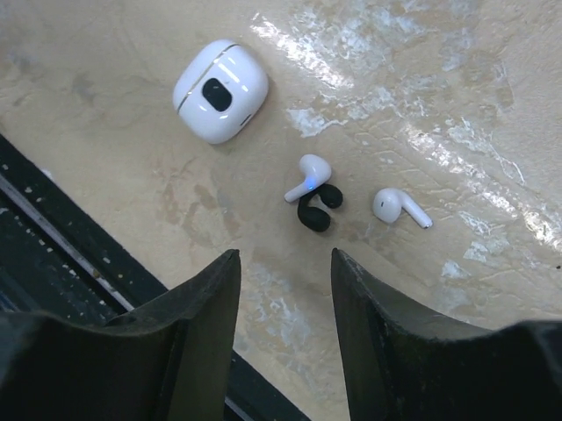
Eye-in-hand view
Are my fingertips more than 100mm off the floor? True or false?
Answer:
false
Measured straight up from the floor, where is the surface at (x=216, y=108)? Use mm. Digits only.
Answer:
23
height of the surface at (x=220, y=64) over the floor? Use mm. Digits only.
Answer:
23
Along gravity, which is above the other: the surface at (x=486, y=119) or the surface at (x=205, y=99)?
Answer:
surface at (x=205, y=99)
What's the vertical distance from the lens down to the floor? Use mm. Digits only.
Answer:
194
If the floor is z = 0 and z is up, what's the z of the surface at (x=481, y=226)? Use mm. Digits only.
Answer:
0
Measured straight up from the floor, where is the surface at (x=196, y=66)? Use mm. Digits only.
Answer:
23
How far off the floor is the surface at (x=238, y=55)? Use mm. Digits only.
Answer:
20
